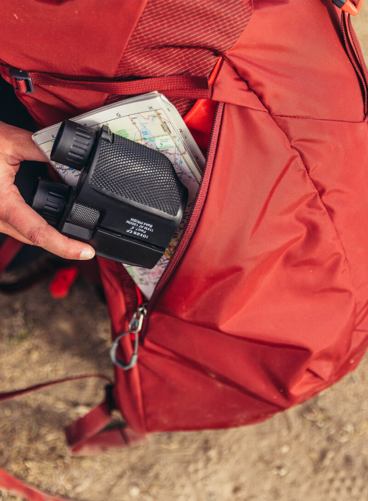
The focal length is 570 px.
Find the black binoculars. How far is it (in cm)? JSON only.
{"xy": [112, 195], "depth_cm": 43.2}
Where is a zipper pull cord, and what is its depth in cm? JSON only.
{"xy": [130, 330], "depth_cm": 53.6}
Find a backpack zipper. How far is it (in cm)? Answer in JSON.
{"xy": [189, 225], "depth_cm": 45.6}
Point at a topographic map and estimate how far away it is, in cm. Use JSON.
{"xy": [152, 134], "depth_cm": 45.2}
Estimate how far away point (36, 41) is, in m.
0.424
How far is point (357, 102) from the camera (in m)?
0.466
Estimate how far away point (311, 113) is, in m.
0.448
